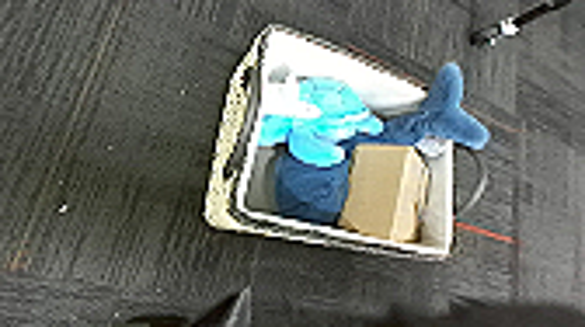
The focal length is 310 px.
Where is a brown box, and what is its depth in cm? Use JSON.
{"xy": [388, 175], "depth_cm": 45.2}
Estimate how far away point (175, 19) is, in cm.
55.1
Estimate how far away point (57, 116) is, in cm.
45.6
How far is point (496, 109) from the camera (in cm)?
90.9
